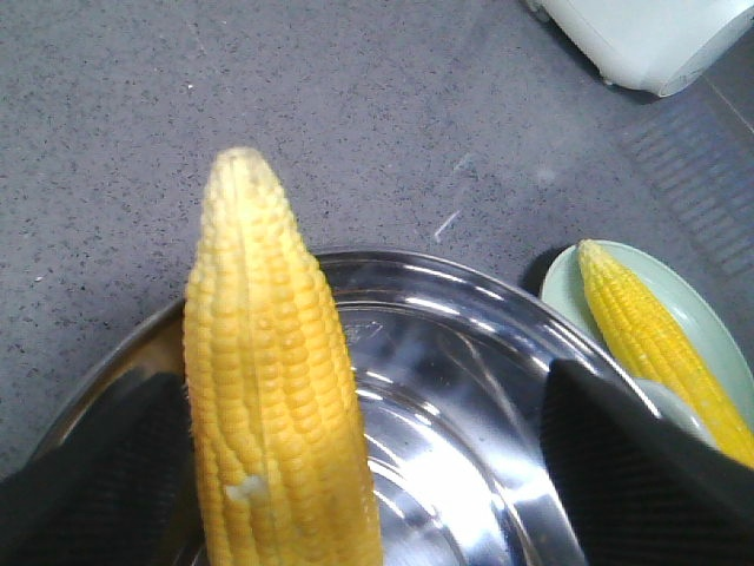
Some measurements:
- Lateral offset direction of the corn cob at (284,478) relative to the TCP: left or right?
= left
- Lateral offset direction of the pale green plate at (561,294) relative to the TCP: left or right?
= right
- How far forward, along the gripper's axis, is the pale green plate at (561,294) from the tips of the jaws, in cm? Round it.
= 29
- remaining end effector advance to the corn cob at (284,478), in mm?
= 13
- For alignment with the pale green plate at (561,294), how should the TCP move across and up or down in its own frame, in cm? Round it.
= right: 15, then down: 11
